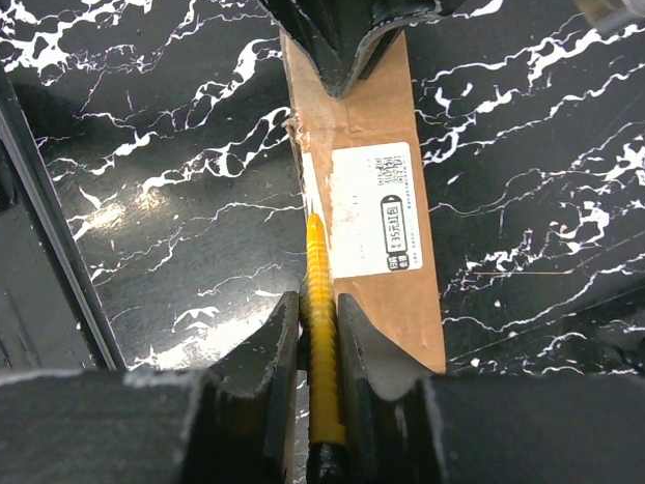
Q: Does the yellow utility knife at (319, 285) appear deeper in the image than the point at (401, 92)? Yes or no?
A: no
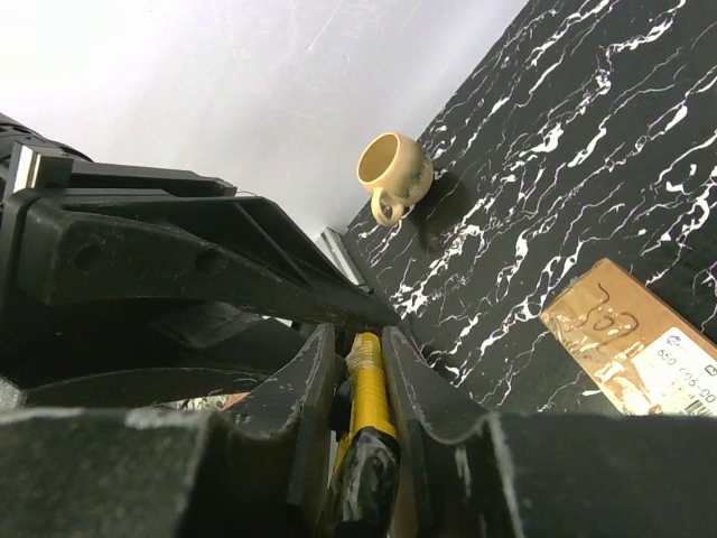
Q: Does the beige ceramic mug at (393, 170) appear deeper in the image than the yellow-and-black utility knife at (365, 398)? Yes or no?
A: yes
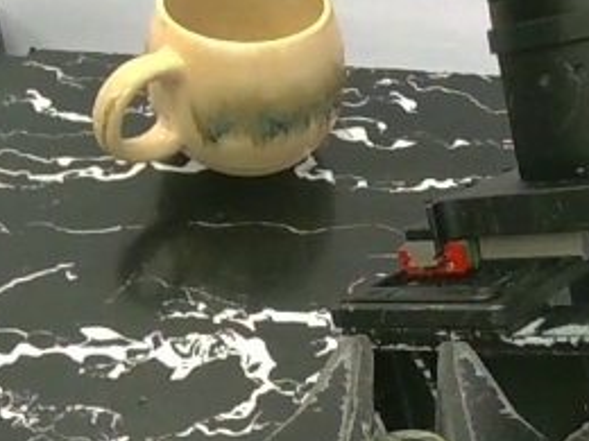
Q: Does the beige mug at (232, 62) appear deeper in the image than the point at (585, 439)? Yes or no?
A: yes
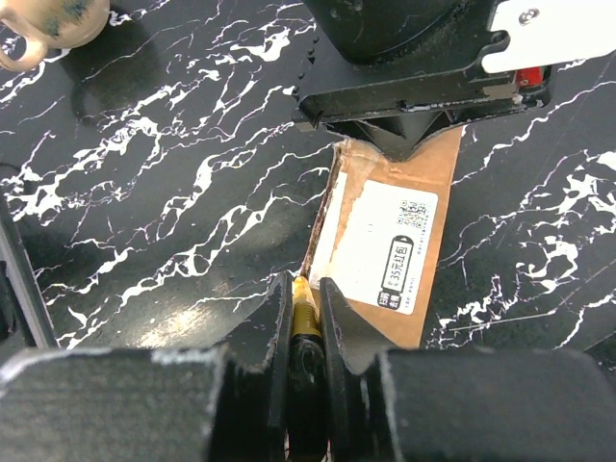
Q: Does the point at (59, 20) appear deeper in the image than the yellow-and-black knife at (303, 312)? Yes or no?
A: yes
